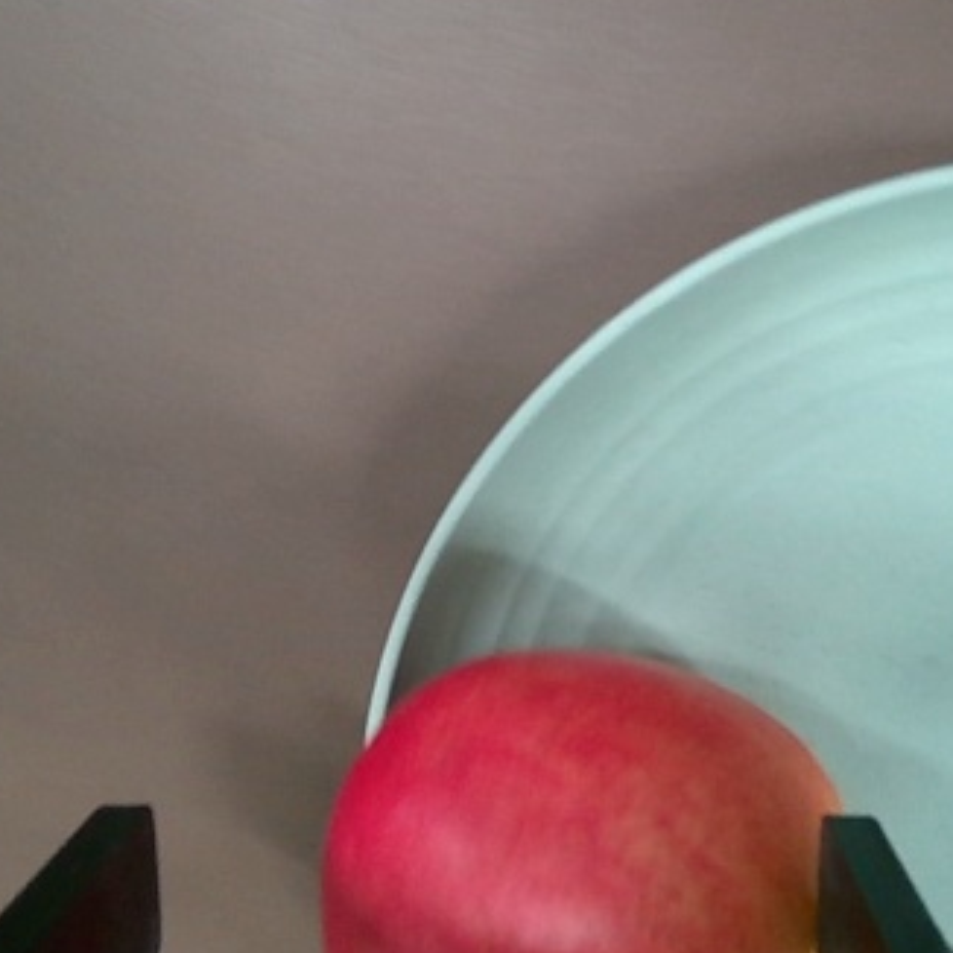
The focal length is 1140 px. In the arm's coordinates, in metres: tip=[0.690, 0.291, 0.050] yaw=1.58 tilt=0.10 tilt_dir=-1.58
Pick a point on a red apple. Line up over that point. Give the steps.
Red apple: at (577, 893)
Where the gripper would land: (497, 840)
Offset right in the picture ≈ 0.013 m
Offset up in the picture ≈ 0.002 m
Picture right, in the arm's axes = (cos(yaw), sin(yaw)) = (cos(1.58), sin(1.58)) = (-0.009, 1.000)
Picture up, in the arm's axes = (-sin(yaw), cos(yaw)) = (-1.000, -0.009)
Move = offset right × picture right + offset up × picture up = 0.013 × (-0.009, 1.000) + 0.002 × (-1.000, -0.009) = (-0.002, 0.013) m
Target = tip + move = (0.690, 0.291) + (-0.002, 0.013) = (0.688, 0.304) m
Length of the move = √((-0.002)² + 0.013²) = 0.013 m
Already lined up (within 0.02 m)? 0.013 < 0.02, so yes
